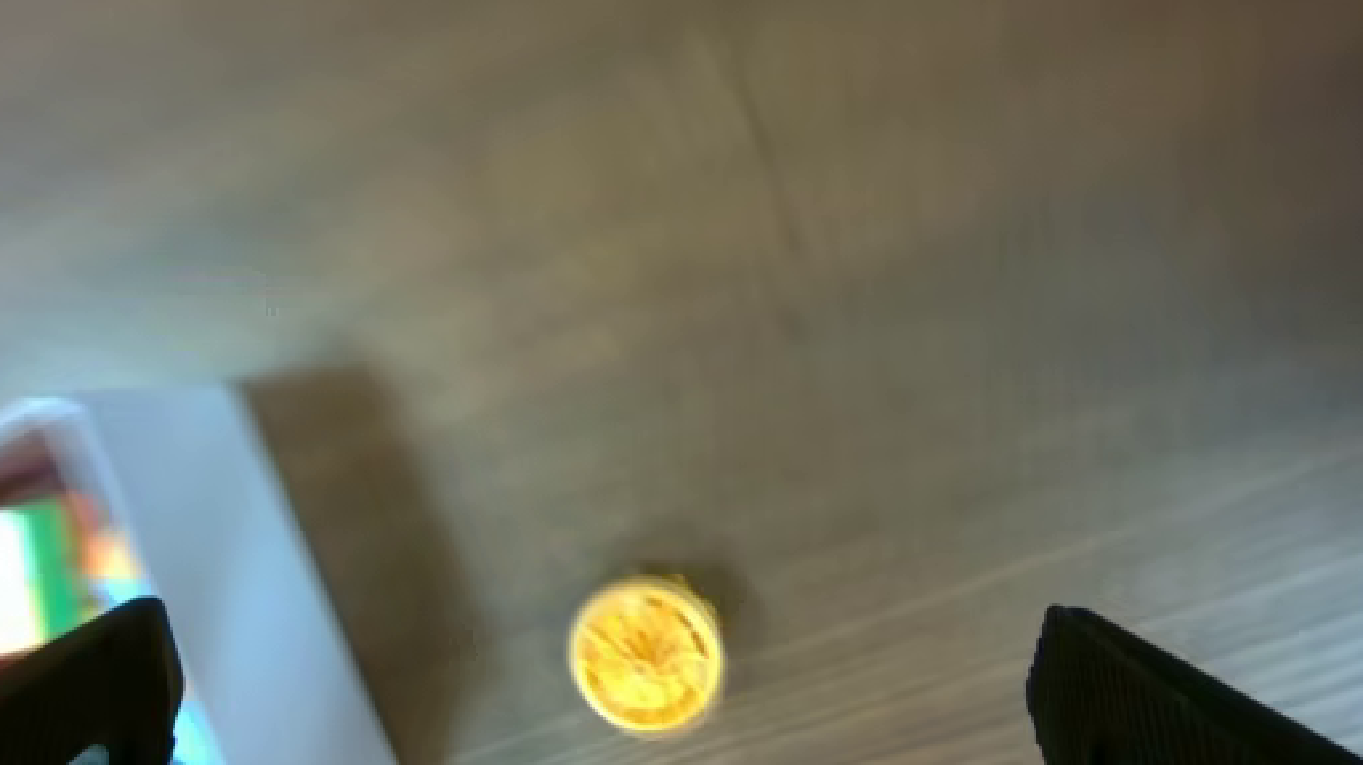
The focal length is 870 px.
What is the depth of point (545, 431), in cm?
32.0
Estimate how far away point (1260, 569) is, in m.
0.283
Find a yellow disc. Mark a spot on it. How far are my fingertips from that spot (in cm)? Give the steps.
Where the fingertips would meet: pixel (609, 643), depth ≈ 9.5 cm
Yellow disc: pixel (646, 652), depth ≈ 28.9 cm
Forward = object depth - fingertip depth = 28.9 - 9.5 = 19.4 cm
Right of the fingertips ≈ 1.2 cm
Down from the fingertips ≈ 7.5 cm
Distance = √(forward² + right² + down²) = √(19.4² + 1.2² + 7.5²) = 20.8 cm
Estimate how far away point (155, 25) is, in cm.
34.7
